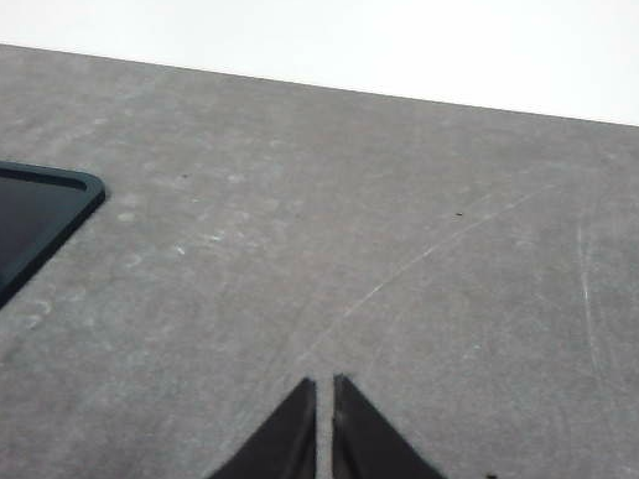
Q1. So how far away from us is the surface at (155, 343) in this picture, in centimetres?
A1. That's 29.7 centimetres.

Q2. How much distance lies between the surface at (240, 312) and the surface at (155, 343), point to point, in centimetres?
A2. 5.2 centimetres

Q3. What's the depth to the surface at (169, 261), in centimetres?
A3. Its depth is about 36.1 centimetres.

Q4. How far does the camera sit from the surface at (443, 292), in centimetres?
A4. Roughly 36.2 centimetres from the viewpoint.

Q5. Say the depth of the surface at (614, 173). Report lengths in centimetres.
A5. Its depth is about 55.9 centimetres.

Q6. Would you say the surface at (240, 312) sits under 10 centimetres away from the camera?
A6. no

